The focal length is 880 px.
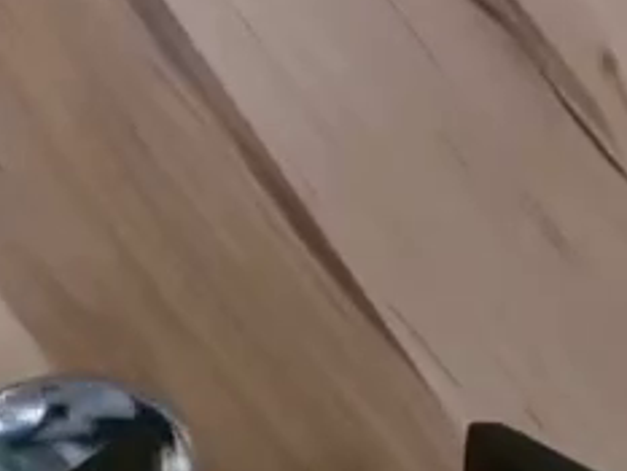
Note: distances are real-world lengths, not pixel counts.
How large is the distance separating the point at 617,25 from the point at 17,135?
8.3 cm

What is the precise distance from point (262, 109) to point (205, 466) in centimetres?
5.2

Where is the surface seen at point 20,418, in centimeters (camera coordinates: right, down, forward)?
(-4.4, 2.8, 12.6)

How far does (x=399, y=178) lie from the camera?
4.83 inches

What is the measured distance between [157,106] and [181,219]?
0.053 ft

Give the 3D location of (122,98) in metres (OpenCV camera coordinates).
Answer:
(-0.027, -0.019, 0.124)

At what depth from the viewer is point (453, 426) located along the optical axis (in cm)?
12.4

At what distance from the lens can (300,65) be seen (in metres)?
0.123

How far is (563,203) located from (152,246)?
0.188 feet

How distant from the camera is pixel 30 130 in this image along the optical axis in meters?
0.125

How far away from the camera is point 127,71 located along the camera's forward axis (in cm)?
12.4

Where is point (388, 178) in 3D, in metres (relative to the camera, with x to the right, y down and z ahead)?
(0.010, -0.008, 0.123)

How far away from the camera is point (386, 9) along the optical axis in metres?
0.122

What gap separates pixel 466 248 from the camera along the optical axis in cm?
12.3

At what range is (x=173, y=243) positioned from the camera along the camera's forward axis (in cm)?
12.5

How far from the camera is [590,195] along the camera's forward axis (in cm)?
12.1
